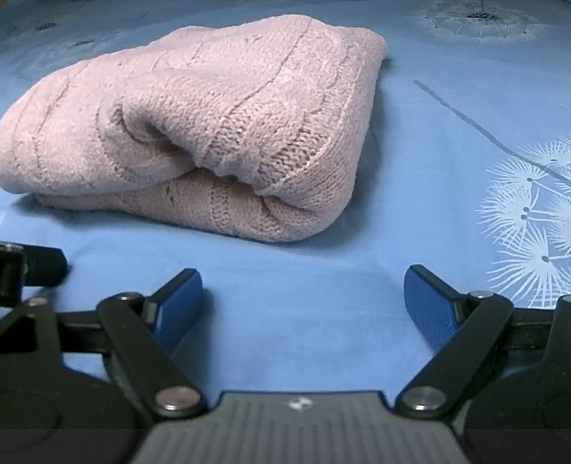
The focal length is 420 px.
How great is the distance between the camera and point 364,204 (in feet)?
0.639

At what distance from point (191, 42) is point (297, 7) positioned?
357 mm

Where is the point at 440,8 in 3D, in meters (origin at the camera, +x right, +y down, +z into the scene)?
(0.205, -0.291, 0.471)

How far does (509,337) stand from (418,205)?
11.5cm

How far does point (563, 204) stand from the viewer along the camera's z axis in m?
0.169

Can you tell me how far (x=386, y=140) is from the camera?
242 millimetres

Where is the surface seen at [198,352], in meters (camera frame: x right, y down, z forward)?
(-0.031, 0.044, 0.145)

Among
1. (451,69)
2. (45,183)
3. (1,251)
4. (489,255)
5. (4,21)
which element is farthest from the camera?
(4,21)

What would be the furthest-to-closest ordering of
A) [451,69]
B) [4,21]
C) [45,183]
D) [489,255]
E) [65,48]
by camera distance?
1. [4,21]
2. [65,48]
3. [451,69]
4. [45,183]
5. [489,255]

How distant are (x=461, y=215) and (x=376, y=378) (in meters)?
0.090

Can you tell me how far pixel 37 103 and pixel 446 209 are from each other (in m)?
0.226

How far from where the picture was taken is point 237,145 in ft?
0.479

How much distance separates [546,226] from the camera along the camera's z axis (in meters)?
0.158

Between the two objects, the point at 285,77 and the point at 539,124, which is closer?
the point at 285,77

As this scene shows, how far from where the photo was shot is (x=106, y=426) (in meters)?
0.051

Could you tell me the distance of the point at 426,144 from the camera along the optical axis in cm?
23.4

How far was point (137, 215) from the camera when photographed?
20.5cm

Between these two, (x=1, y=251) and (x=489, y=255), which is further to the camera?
(x=489, y=255)

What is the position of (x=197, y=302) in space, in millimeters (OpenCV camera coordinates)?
(-30, 25, 143)

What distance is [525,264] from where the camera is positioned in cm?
14.4

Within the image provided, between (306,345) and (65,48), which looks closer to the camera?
(306,345)

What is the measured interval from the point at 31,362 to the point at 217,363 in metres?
0.085

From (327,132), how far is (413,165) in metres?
0.081
